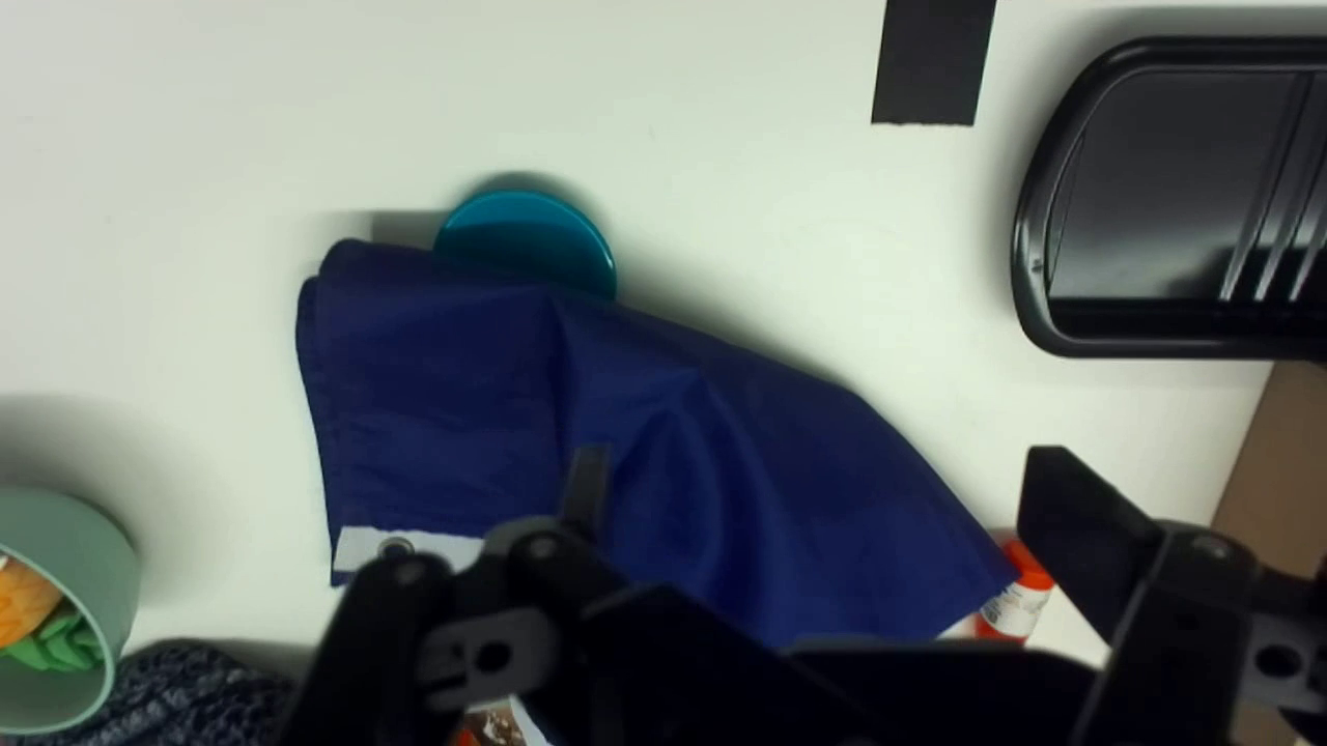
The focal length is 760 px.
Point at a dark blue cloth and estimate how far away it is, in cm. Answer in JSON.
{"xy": [714, 456], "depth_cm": 39.0}
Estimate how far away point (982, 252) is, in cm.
40.1
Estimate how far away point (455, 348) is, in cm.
41.1
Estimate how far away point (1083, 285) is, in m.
0.40
